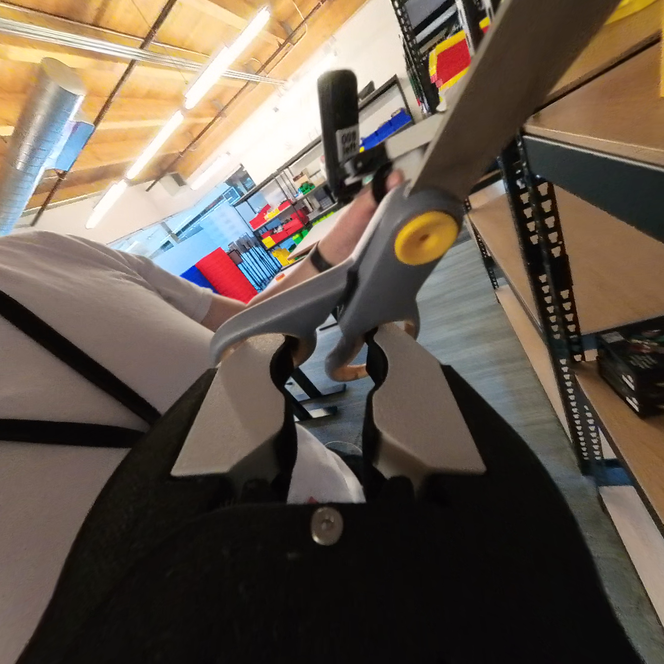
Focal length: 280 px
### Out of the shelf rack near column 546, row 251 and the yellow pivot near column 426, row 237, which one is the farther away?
the shelf rack

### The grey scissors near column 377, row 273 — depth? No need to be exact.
10 centimetres

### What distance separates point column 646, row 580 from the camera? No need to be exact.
71 centimetres

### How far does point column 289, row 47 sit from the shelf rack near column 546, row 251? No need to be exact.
628 centimetres

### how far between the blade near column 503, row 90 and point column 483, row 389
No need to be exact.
164 centimetres

